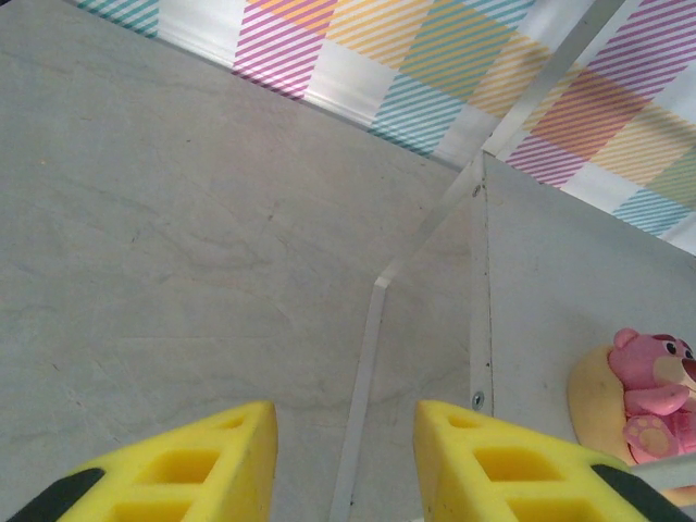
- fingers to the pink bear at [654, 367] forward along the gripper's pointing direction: 5.5 centimetres
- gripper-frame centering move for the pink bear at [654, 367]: right 11.4 centimetres; down 3.0 centimetres
